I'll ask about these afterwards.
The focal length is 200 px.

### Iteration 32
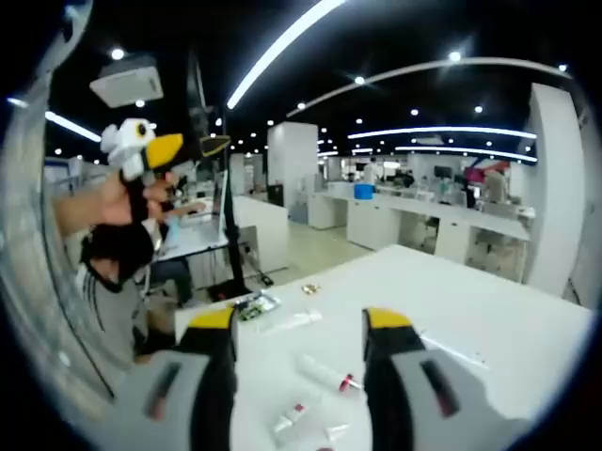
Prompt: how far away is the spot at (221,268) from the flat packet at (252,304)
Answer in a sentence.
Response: The vector from the flat packet at (252,304) to the spot at (221,268) has a length of 5.0 feet.

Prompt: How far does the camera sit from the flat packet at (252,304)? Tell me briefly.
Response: The flat packet at (252,304) sits 1.9 feet from the camera.


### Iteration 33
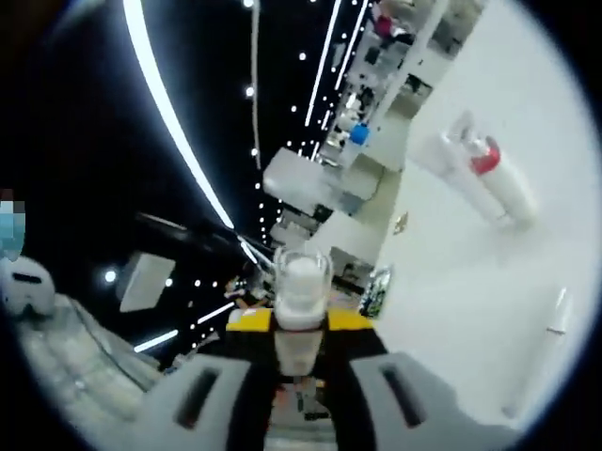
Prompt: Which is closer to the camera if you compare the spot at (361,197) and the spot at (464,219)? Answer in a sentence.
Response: Checking the spot at (361,197) against the spot at (464,219), the one with less depth is the spot at (464,219).

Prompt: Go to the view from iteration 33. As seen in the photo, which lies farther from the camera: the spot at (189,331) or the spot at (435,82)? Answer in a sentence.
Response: Seen from the camera, of the spot at (189,331) and the spot at (435,82) the further one is the spot at (189,331).

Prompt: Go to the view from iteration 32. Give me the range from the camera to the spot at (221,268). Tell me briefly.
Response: The spot at (221,268) is at a depth of 6.3 feet.

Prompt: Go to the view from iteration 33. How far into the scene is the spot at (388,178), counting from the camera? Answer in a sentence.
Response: In camera coordinates, the spot at (388,178) has a depth of 10.4 feet.

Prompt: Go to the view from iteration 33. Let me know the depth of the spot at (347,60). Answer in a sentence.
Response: From the lens, the spot at (347,60) is about 13.5 feet away.

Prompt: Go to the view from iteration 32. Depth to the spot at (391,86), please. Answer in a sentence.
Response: Relative to the camera, the spot at (391,86) sits at a depth of 8.3 feet.

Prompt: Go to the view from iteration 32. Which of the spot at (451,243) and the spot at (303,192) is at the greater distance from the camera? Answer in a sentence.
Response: From the camera's viewpoint, the farther of the spot at (451,243) and the spot at (303,192) is the spot at (303,192).

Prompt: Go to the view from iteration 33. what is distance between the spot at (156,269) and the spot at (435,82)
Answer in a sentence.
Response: The 3D distance between the spot at (156,269) and the spot at (435,82) comes to 13.3 feet.

